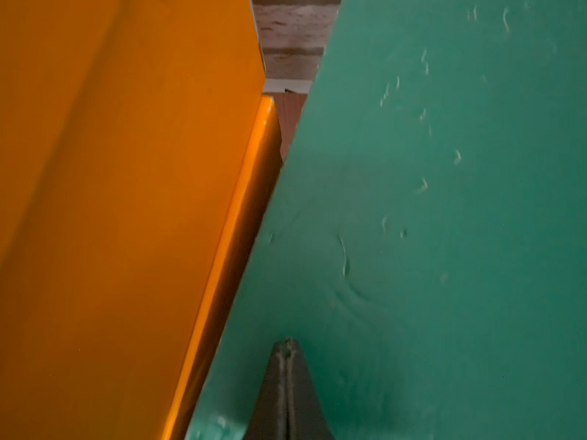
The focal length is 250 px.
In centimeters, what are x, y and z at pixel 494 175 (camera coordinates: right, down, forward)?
(9.2, -1.9, 11.4)

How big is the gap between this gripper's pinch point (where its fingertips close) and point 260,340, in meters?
0.01

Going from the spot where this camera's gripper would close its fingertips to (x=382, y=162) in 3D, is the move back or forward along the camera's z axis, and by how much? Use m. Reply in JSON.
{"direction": "forward", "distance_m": 0.026}

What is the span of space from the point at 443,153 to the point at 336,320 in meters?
0.09

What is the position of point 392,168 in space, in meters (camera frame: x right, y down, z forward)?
(0.048, -0.023, 0.120)

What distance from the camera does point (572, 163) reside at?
0.365ft

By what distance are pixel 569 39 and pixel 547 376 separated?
15.0cm

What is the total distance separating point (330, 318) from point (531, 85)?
0.14 m

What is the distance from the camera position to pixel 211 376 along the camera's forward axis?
102mm

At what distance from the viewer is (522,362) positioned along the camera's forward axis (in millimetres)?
94

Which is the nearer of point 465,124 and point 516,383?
point 516,383

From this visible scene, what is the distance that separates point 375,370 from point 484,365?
0.04 meters

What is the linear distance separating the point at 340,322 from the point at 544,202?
0.10 m

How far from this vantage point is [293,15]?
23.5 centimetres

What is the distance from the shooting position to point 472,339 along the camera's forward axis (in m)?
0.10

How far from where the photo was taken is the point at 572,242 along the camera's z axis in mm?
103

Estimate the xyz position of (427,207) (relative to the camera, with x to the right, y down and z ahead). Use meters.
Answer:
(0.061, -0.005, 0.114)

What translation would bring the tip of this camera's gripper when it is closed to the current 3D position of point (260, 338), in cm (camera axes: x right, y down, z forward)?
(-1.3, -0.4, 0.7)

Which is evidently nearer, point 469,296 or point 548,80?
point 469,296

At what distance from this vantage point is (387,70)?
5.28 inches

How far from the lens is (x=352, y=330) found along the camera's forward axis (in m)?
0.10

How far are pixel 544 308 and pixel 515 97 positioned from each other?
9.2 cm

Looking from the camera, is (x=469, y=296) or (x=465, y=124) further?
(x=465, y=124)

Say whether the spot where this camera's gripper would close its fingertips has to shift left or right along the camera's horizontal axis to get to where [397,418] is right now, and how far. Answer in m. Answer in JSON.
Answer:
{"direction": "right", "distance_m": 0.039}

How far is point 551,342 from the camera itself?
0.10m
